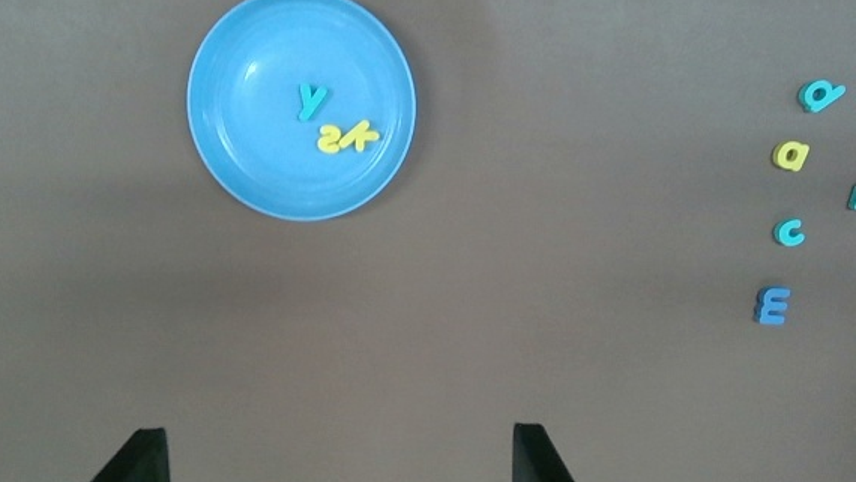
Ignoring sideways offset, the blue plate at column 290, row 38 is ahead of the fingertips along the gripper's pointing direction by 0.36 m.
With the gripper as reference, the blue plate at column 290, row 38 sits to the left.
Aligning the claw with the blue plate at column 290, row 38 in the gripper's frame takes 0.07 m to the left and 0.19 m up.
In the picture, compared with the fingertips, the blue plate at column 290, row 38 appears higher.
